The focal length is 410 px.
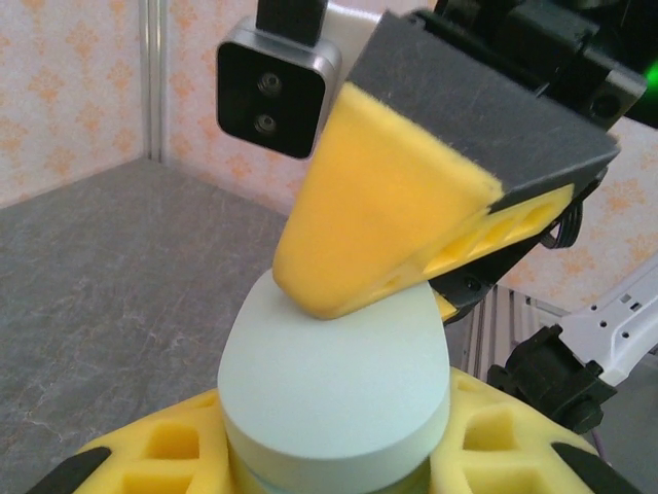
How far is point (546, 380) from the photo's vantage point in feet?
1.264

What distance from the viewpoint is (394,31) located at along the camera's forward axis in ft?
0.269

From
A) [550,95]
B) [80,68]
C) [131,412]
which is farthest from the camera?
[80,68]

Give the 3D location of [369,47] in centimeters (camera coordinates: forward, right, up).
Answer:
(7.7, 0.9, 3.8)

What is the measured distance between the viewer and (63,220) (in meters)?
0.611

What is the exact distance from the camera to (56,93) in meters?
0.633

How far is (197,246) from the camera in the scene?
63.4 centimetres

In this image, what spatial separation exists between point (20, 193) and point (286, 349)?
29.37 inches

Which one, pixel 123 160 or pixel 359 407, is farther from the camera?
pixel 123 160

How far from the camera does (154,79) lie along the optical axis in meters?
0.777

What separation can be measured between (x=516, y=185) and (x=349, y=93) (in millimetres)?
32

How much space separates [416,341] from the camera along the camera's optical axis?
0.071m

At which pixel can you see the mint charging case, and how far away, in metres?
(335, 380), 0.064 metres

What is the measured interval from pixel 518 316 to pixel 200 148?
0.683 m

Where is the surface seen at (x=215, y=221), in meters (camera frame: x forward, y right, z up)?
(0.699, -0.188, 0.045)

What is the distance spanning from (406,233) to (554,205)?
4.2 cm

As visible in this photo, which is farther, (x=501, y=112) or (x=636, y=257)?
(x=636, y=257)

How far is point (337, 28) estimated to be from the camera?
143 millimetres
